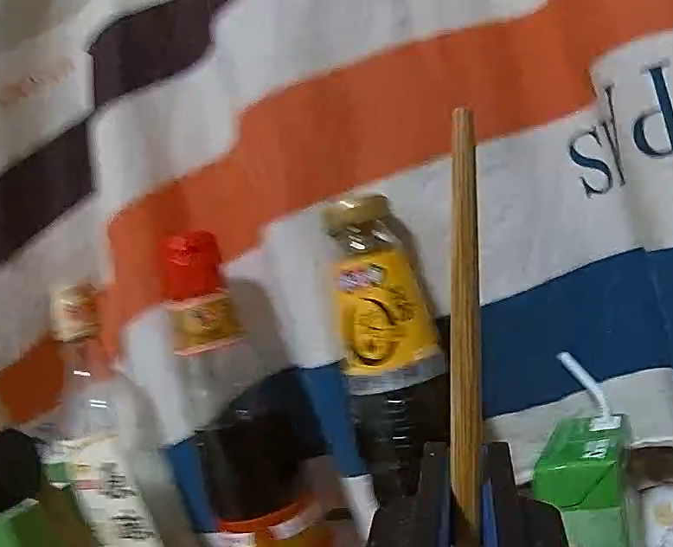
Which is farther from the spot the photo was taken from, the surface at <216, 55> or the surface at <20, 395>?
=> The surface at <20, 395>.
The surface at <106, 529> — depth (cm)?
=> Maybe 29.9 centimetres.
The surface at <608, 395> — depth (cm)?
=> The camera is 25.2 centimetres from the surface at <608, 395>.
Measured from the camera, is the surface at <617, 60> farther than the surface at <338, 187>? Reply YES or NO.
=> NO
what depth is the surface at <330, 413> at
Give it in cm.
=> It's about 28.1 centimetres away.
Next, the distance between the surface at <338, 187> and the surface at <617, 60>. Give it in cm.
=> About 14.7 centimetres.
